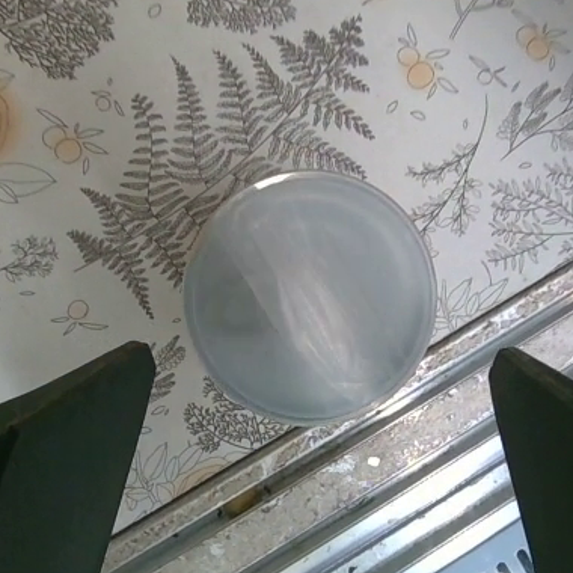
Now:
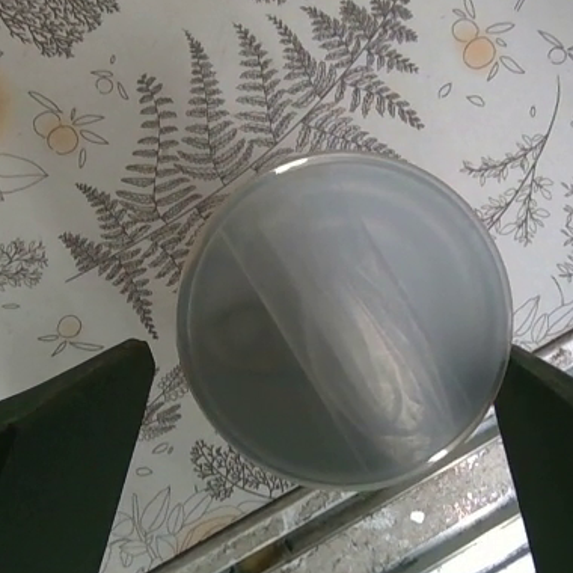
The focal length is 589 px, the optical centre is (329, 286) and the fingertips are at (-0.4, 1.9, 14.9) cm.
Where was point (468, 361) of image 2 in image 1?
[404, 328]
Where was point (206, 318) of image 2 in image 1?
[206, 299]
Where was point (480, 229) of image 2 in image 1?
[413, 230]
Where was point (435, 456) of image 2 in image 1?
[379, 399]
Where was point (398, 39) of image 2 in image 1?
[353, 64]
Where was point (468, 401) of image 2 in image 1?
[404, 358]
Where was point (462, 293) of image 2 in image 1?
[399, 278]
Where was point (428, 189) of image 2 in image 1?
[374, 199]
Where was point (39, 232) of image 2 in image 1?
[50, 230]
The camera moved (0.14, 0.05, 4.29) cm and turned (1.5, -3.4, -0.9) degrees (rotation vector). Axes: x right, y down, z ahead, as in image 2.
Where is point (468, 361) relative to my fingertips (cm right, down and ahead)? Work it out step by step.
Match in image 1: (404, 328)
Lens distortion: small
Without the rotation = (404, 328) rotated by (-1.5, 3.4, 0.9) degrees = (439, 345)
Disparity in x = 439 - 468 = -29 px
Pixels from centre = 439 - 329 = 110 px
Depth = (focal length · move right - pixels from centre · move ahead) / disparity = (589 · 0.14 - 110 · 4.29) / (-29) = (82.46 - 471.9) / (-29) = -389.44 / (-29) = 13.4 cm
Right of the camera = (x - centre x) · depth / focal length = (468 - 329) · 13.4 / 589 = 3.2 cm
Down from the camera = (y - centre y) · depth / focal length = (361 - 286) · 13.4 / 589 = 1.7 cm
From the fingertips = (right, down, depth) - fingertips = (3.2, 1.7, 13.4) - (-0.4, 1.9, 14.9) = (3.6, -0.2, -1.5) cm
Would closing now pinch that exact spot? maybe
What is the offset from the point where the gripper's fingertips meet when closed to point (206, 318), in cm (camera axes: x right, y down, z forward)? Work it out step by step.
Match in image 1: (206, 299)
Lens distortion: small
Without the rotation = (206, 299) rotated by (-1.5, 3.4, 0.9) degrees = (242, 313)
Disparity in x = 242 - 206 = 36 px
Pixels from centre = 242 - 329 = -87 px
Depth = (focal length · move right - pixels from centre · move ahead) / disparity = (589 · 0.14 - (-87) · 4.29) / 36 = (82.46 - (-373.23)) / 36 = 455.69 / 36 = 12.7 cm
Right of the camera = (x - centre x) · depth / focal length = (206 - 329) · 12.7 / 589 = -2.7 cm
Down from the camera = (y - centre y) · depth / focal length = (318 - 286) · 12.7 / 589 = 0.7 cm
From the fingertips = (right, down, depth) - fingertips = (-2.7, 0.7, 12.7) - (-0.4, 1.9, 14.9) = (-2.3, -1.2, -2.2) cm
Would closing now pinch that exact spot? no
